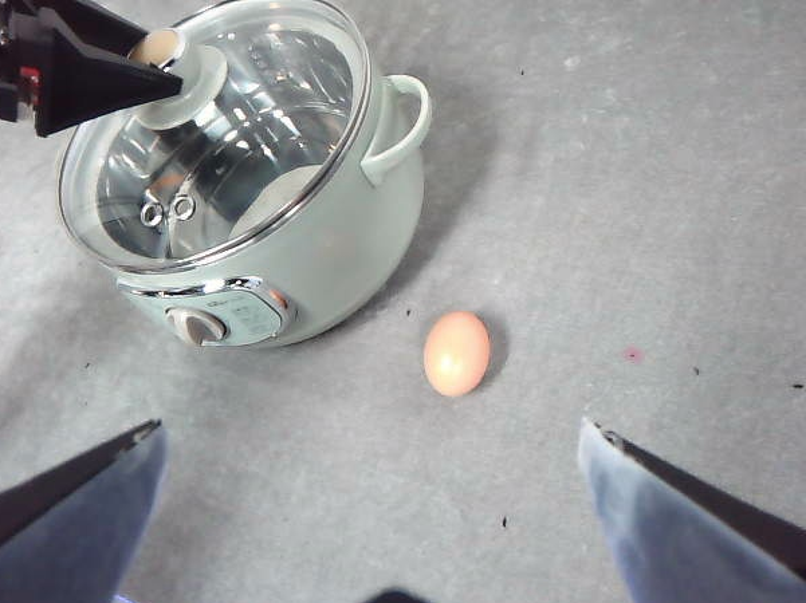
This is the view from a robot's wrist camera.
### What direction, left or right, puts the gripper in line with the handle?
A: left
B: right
B

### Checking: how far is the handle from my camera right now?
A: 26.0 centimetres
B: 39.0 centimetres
B

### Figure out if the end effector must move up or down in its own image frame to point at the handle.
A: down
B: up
B

